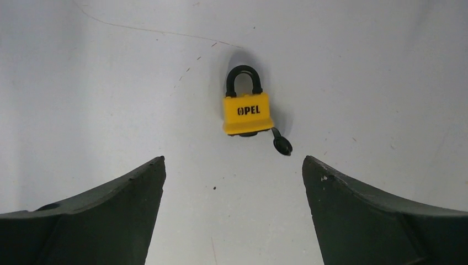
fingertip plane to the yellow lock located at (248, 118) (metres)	0.074
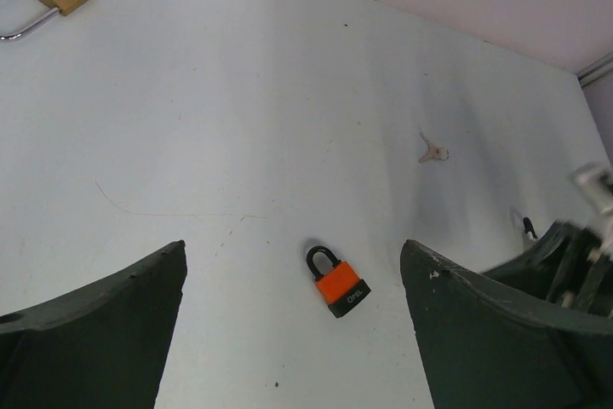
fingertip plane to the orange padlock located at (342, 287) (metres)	0.092
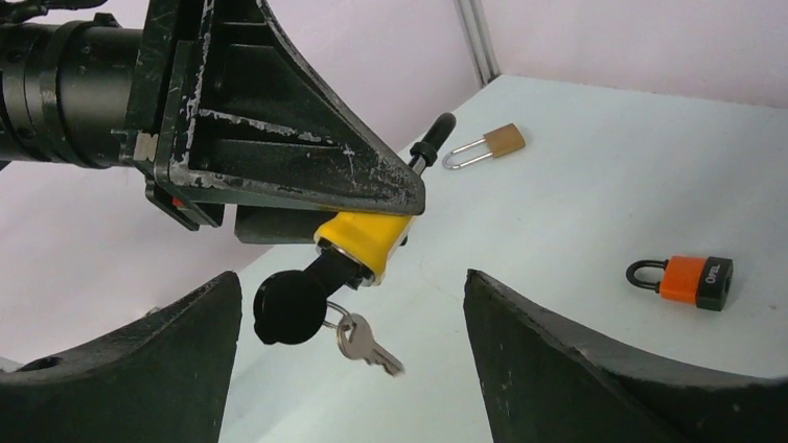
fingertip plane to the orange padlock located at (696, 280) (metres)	0.115
